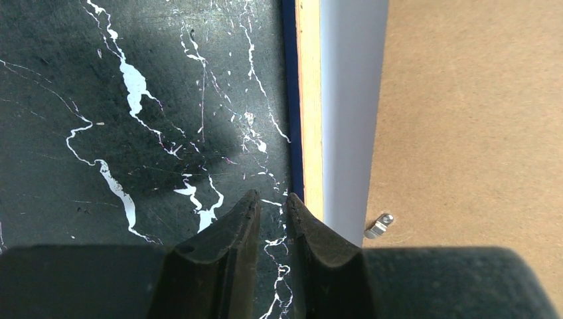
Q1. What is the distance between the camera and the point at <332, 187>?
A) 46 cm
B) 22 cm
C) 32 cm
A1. B

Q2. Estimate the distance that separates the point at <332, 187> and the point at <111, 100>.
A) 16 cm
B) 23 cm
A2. A

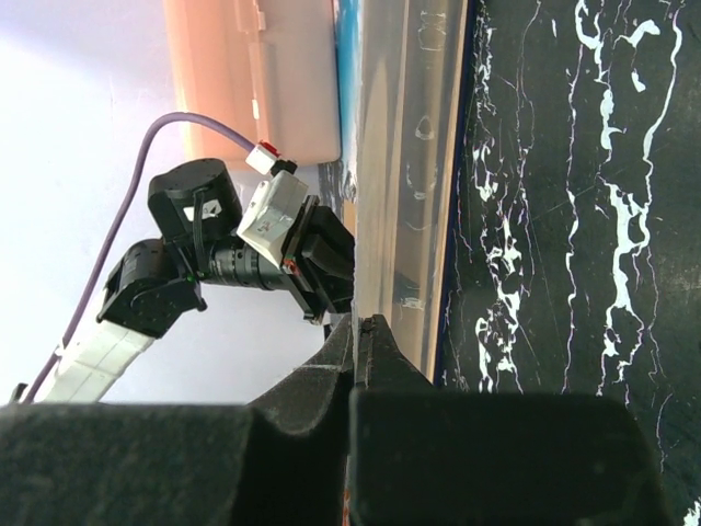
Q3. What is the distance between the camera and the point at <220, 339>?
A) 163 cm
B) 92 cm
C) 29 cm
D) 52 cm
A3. B

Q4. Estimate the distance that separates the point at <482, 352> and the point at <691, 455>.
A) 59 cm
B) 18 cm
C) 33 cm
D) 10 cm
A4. B

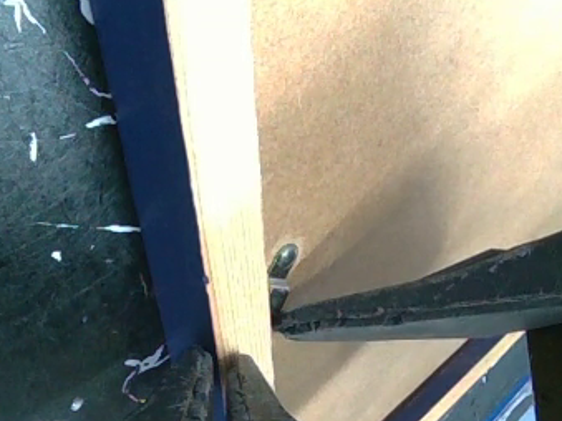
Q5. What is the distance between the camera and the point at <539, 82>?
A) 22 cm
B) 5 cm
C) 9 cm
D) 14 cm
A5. A

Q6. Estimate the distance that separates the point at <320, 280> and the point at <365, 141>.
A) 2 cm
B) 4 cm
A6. B

